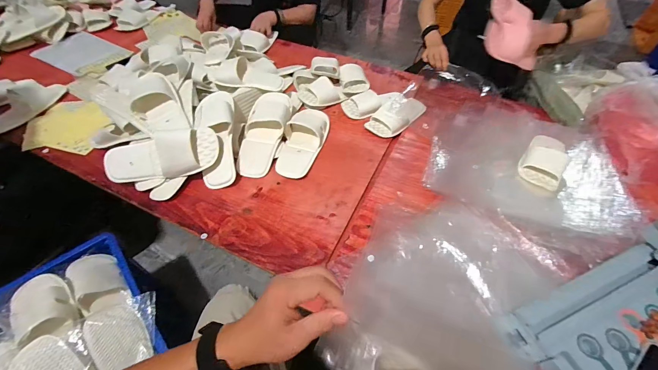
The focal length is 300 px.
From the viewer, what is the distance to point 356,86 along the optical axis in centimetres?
104.1

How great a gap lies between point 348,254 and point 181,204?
1.453ft

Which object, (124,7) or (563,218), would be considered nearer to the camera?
(563,218)

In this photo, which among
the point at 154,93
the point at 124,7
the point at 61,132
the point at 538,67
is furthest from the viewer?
the point at 124,7

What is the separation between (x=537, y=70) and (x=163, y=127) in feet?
4.09

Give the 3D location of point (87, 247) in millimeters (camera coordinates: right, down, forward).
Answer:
(-649, 169, 803)

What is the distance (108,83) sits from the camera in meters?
1.01

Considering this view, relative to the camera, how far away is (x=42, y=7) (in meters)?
1.22

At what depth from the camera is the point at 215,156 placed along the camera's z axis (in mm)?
779

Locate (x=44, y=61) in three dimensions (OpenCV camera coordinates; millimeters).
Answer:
(-1059, -461, 1111)

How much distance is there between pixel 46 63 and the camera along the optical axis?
110.3cm

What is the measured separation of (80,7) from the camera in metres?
1.30

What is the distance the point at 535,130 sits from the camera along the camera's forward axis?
939mm

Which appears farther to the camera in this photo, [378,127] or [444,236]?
[378,127]

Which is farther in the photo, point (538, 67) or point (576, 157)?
point (538, 67)

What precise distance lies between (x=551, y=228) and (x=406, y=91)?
60.8 centimetres

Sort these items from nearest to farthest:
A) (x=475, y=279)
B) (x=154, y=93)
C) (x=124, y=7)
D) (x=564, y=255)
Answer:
1. (x=475, y=279)
2. (x=564, y=255)
3. (x=154, y=93)
4. (x=124, y=7)

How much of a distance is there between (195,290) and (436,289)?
922 millimetres

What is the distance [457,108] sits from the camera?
1.00m

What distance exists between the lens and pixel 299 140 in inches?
35.26

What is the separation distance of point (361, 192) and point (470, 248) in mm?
292

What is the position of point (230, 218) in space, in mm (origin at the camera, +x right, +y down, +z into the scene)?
(-242, 84, 736)

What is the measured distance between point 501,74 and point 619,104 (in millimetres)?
455
